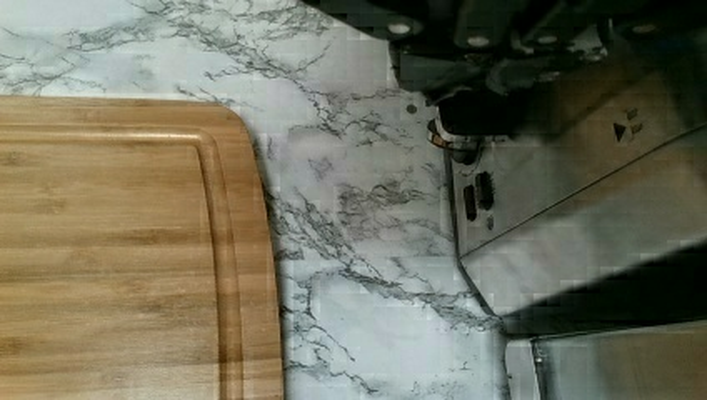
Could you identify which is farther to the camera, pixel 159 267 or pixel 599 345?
pixel 159 267

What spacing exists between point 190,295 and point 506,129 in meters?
0.148

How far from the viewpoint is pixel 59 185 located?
0.749 ft

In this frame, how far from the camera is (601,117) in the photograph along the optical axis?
147 mm

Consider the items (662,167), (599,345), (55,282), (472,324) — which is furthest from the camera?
(472,324)

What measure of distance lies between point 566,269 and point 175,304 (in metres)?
0.157

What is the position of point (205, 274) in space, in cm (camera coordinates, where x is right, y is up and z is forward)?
(-6.9, -3.5, 22.7)

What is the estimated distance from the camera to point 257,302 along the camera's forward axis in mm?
227

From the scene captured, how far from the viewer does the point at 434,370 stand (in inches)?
9.80

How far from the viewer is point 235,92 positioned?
279 millimetres

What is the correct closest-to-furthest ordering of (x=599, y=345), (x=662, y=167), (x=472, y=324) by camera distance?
(x=662, y=167) → (x=599, y=345) → (x=472, y=324)

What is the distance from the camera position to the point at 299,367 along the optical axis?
0.782ft

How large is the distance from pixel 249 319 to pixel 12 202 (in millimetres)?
114

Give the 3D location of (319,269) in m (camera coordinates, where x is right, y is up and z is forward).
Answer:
(-0.021, -0.037, 0.256)

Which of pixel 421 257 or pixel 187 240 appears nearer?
pixel 187 240

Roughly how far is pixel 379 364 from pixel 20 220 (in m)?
0.171

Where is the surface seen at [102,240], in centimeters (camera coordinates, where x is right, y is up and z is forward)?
(-11.2, -2.0, 22.4)

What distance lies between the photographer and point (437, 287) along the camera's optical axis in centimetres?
26.4

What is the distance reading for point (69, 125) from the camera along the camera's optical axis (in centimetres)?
23.8

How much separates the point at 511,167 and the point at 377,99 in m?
0.116

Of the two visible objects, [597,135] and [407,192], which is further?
[407,192]

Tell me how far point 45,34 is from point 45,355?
0.167 meters

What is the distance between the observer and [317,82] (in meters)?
0.290
